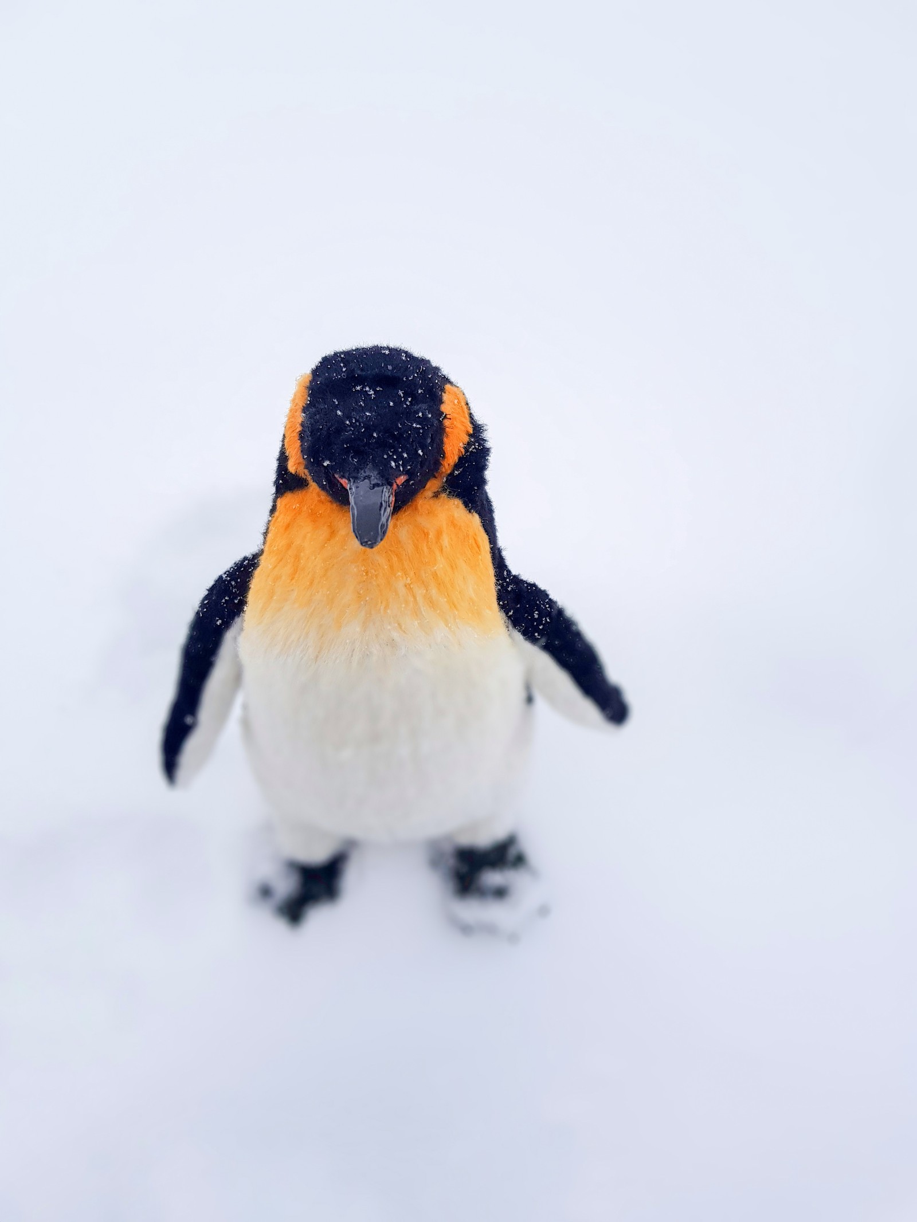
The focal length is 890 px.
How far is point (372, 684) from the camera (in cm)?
39.7
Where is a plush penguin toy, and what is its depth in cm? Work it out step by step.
Position in the image: (383, 645)
Endpoints: (359, 352), (466, 929)
Span in the image = √((466 − 359)² + (929 − 352)²) = 587 px
Physical span ≈ 27.0 cm
Distance = focal length × physical span ÷ span in the image = 890 × 27.0 ÷ 587 = 40.9 cm
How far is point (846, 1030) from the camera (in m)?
0.52
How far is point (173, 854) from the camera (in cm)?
57.7
